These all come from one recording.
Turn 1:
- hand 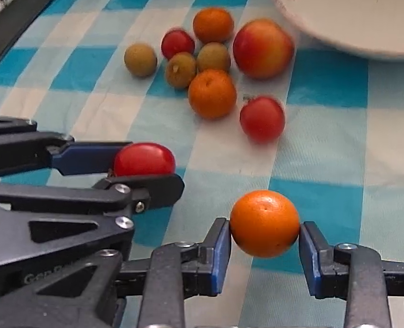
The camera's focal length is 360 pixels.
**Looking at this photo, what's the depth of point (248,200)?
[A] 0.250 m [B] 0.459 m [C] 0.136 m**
C

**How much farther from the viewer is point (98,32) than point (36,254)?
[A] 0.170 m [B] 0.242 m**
B

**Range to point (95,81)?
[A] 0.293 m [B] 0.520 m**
A

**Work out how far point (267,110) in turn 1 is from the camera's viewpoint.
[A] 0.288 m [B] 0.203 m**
B

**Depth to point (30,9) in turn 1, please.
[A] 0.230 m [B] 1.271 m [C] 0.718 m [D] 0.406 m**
D

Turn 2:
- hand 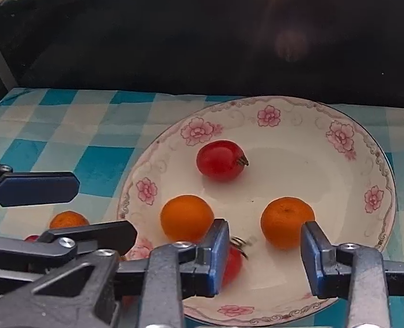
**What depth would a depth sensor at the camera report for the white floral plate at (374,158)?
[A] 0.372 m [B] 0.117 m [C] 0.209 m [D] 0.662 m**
C

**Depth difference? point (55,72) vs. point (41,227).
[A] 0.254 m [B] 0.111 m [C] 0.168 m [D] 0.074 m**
B

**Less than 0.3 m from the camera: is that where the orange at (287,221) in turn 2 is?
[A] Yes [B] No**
A

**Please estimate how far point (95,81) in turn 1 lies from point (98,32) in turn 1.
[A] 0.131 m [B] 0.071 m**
B

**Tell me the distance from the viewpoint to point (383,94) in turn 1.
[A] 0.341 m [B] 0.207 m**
B

